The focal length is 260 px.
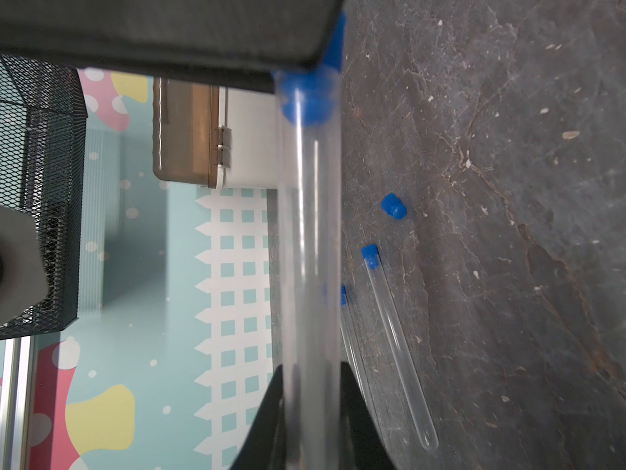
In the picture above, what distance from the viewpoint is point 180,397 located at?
0.54 metres

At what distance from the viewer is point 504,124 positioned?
0.530ft

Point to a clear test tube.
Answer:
(309, 244)

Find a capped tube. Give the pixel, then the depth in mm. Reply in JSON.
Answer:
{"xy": [396, 346], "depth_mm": 244}

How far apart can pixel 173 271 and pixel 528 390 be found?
59.2 cm

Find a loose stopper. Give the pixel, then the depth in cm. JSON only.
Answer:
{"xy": [393, 206], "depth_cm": 23.5}

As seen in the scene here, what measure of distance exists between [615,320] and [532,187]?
2.74 inches

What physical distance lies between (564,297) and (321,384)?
0.491 ft

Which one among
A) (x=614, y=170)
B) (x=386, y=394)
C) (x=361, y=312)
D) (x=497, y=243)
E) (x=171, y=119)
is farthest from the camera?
(x=171, y=119)

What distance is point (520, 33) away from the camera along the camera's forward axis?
15.2 centimetres

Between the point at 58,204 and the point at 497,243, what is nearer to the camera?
the point at 497,243

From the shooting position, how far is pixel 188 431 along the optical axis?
0.54 m

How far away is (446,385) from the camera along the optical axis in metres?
0.20

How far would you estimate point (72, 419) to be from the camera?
1.556ft

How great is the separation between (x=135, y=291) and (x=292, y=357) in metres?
0.60

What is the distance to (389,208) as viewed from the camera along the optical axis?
0.24 m

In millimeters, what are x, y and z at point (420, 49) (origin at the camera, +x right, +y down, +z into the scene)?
(91, -146, 217)

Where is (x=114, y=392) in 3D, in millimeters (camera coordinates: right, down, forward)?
(-374, 277, 501)

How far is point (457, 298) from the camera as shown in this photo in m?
0.19
